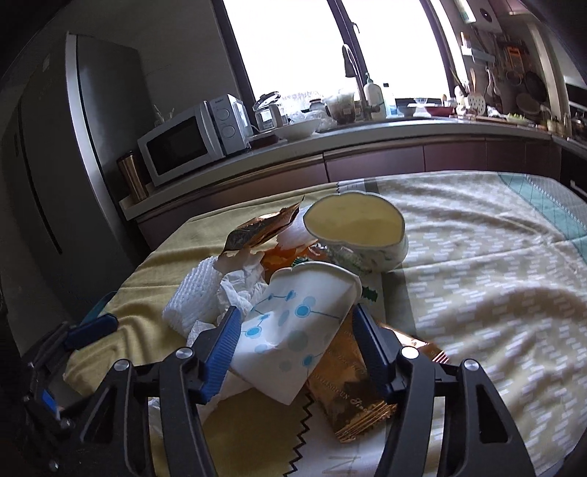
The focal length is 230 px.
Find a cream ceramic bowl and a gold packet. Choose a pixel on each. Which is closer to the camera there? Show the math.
Cream ceramic bowl: at (356, 224), depth ≈ 16.6 cm
Gold packet: at (349, 396), depth ≈ 10.7 cm
Comparison: 10.7 < 16.6
Closer to the camera: gold packet
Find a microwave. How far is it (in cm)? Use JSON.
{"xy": [183, 147], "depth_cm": 73.1}
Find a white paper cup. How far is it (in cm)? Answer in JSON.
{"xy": [294, 323], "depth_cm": 10.6}
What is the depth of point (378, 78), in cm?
88.1
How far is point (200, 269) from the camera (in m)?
0.248
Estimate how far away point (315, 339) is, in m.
0.103
